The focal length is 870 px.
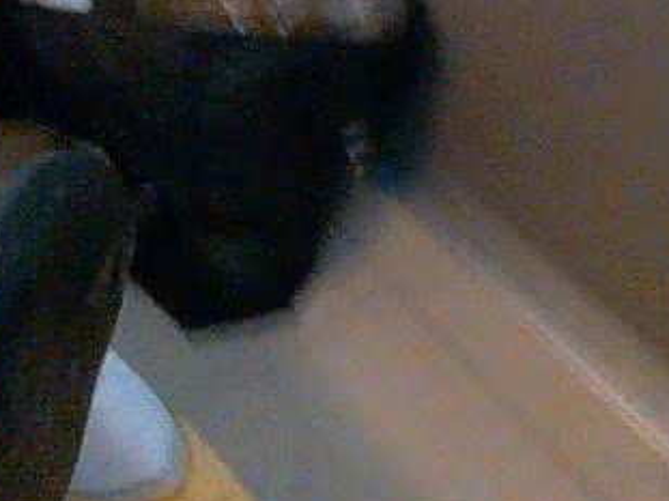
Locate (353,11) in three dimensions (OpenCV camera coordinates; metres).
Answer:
(0.020, -0.258, 0.938)

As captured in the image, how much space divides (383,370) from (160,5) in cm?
45.0

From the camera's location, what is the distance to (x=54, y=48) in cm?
90.9

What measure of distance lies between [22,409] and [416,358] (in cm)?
89.4

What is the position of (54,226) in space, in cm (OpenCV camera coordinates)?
(-2.6, -0.2, 8.3)

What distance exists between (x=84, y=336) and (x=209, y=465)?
36.8cm

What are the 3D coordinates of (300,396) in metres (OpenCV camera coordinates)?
(-0.035, 0.147, 0.919)

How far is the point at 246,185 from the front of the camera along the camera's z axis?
0.915 meters

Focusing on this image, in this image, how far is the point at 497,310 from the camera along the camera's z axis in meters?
1.005

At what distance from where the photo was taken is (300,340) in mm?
964

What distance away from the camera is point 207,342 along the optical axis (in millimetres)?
957

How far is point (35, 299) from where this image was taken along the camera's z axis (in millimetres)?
76

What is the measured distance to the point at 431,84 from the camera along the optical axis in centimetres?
103.5

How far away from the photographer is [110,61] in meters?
0.878

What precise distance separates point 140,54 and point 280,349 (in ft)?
1.112

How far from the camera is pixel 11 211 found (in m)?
0.082

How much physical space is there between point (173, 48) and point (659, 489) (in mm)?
634

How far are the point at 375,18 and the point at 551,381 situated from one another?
0.430 metres
